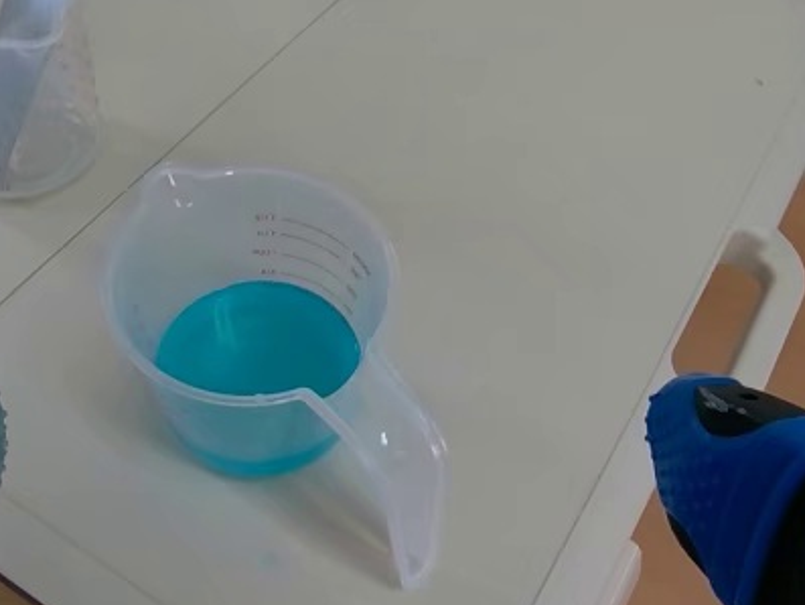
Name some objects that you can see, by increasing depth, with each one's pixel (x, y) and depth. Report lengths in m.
clear plastic measuring cup: [187, 236]; 0.296 m
blue liquid: [252, 338]; 0.326 m

